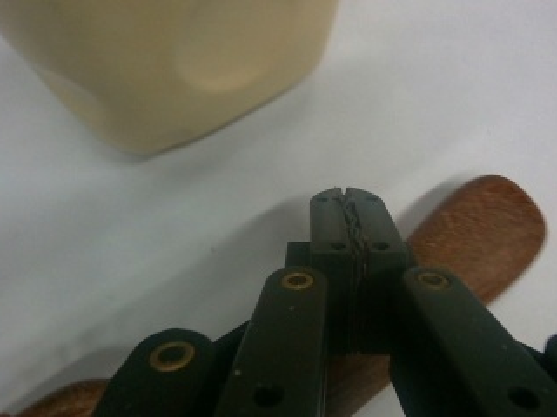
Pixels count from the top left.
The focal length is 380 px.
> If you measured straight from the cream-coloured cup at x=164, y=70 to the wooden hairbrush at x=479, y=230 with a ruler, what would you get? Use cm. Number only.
8.2
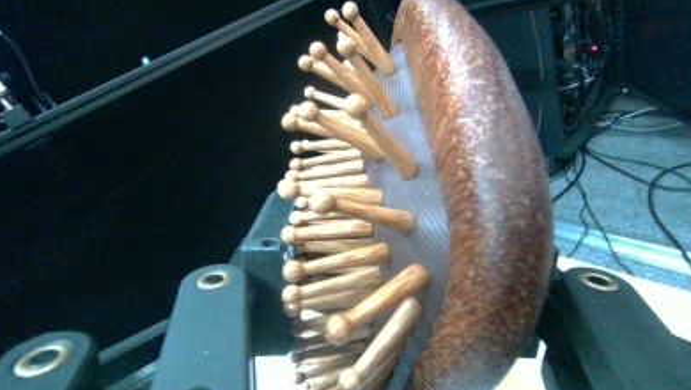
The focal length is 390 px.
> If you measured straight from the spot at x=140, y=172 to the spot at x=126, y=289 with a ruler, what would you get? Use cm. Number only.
33.1
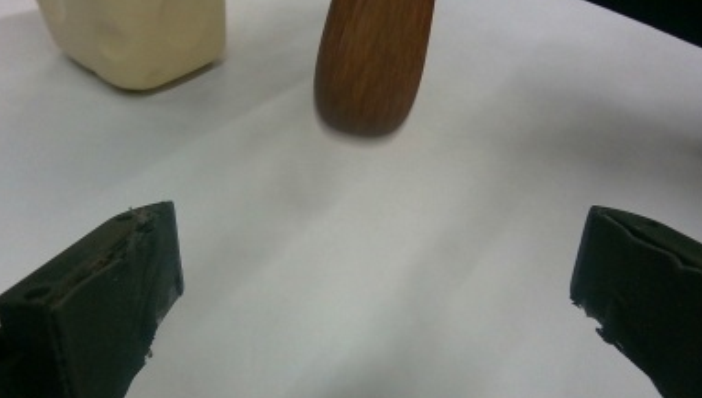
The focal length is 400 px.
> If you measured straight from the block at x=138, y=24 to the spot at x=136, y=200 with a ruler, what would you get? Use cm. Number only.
9.0
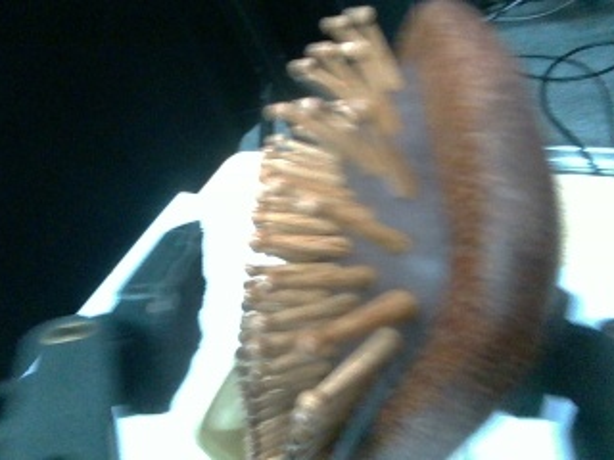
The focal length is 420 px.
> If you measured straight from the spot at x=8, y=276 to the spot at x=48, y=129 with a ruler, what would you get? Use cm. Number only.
36.9
